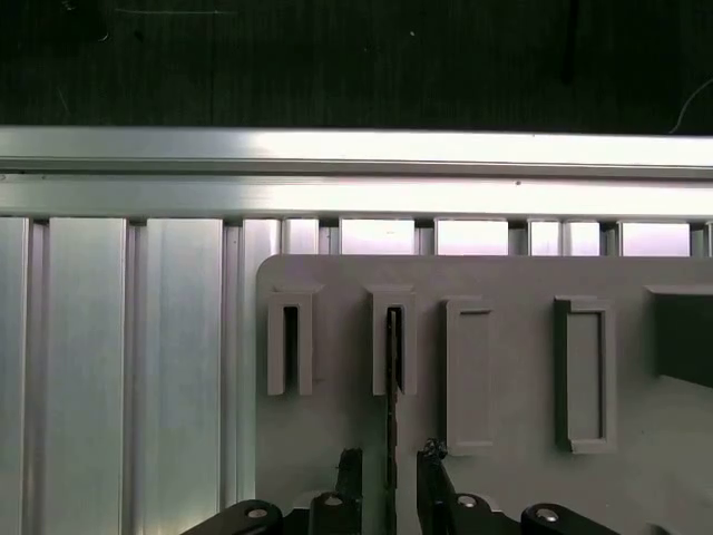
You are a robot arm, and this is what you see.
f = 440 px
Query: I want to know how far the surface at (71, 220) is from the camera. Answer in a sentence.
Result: I'd say 17.7cm.
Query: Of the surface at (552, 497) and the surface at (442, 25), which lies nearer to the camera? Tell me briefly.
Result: The surface at (552, 497), by the look of it.
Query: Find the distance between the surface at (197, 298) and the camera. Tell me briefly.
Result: About 17.9cm.
